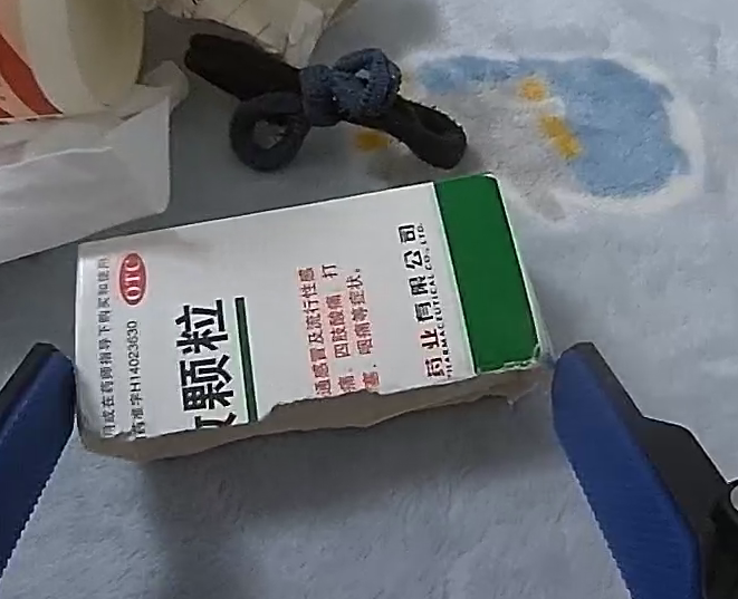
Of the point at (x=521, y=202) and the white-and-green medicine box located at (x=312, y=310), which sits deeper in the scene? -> the point at (x=521, y=202)
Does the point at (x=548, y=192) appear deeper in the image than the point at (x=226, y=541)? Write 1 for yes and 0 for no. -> 1
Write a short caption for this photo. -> A torn medicine box lies on a soft, pale blanket between two blue gripper jaws.
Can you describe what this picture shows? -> A white box with a green end and Chinese text sits on a fuzzy pale blue-grey cloth between a gripper's two blue jaws, with a dark knotted band and some white wrapping or paper-like material behind it.
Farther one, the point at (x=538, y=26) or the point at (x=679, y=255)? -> the point at (x=538, y=26)
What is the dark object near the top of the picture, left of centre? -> It looks like a dark fabric hair tie or cord with a blue-grey knotted bow.
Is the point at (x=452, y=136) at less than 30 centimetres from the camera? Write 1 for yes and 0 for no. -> 1
